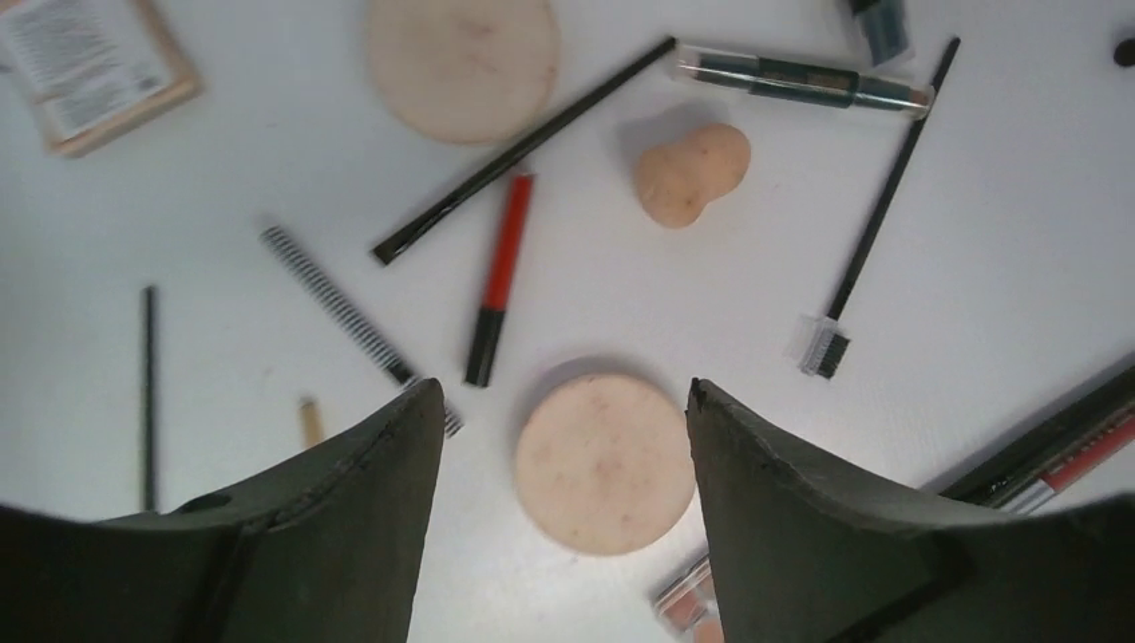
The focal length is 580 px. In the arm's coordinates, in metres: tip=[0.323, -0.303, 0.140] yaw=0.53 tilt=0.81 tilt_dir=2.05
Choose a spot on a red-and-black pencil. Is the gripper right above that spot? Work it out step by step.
Red-and-black pencil: at (494, 304)
Spot straight below the gripper: (553, 340)
Offset right in the picture: about -0.027 m
Offset up in the picture: about 0.018 m
Picture right, in the arm's axes = (cos(yaw), sin(yaw)) = (cos(0.53), sin(0.53)) = (0.863, 0.506)
Picture up, in the arm's axes = (-sin(yaw), cos(yaw)) = (-0.506, 0.863)
Move = offset right * picture right + offset up * picture up = -0.027 * (0.863, 0.506) + 0.018 * (-0.506, 0.863) = (-0.032, 0.002) m
Target = tip + move = (0.323, -0.303) + (-0.032, 0.002) = (0.291, -0.301) m
Distance to move = sqrt((-0.032)^2 + 0.002^2) = 0.032 m
Lined up (within 0.02 m)? 0.032 >= 0.02, so no
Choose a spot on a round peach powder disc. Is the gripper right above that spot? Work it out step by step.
Round peach powder disc: at (604, 465)
Spot straight below the gripper: (553, 340)
Offset right in the picture: about 0.023 m
Offset up in the picture: about -0.059 m
Picture right, in the arm's axes = (cos(yaw), sin(yaw)) = (cos(0.53), sin(0.53)) = (0.863, 0.506)
Picture up, in the arm's axes = (-sin(yaw), cos(yaw)) = (-0.506, 0.863)
Move = offset right * picture right + offset up * picture up = 0.023 * (0.863, 0.506) + (-0.059) * (-0.506, 0.863) = (0.050, -0.039) m
Target = tip + move = (0.323, -0.303) + (0.050, -0.039) = (0.373, -0.342) m
Distance to move = sqrt(0.050^2 + (-0.039)^2) = 0.063 m
Lined up (within 0.02 m)? 0.063 >= 0.02, so no
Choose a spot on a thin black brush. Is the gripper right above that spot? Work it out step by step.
Thin black brush: at (829, 340)
Spot straight below the gripper: (553, 340)
Offset right in the picture: about 0.136 m
Offset up in the picture: about -0.001 m
Picture right, in the arm's axes = (cos(yaw), sin(yaw)) = (cos(0.53), sin(0.53)) = (0.863, 0.506)
Picture up, in the arm's axes = (-sin(yaw), cos(yaw)) = (-0.506, 0.863)
Move = offset right * picture right + offset up * picture up = 0.136 * (0.863, 0.506) + (-0.001) * (-0.506, 0.863) = (0.118, 0.068) m
Target = tip + move = (0.323, -0.303) + (0.118, 0.068) = (0.441, -0.235) m
Distance to move = sqrt(0.118^2 + 0.068^2) = 0.136 m
Lined up (within 0.02 m)? 0.136 >= 0.02, so no
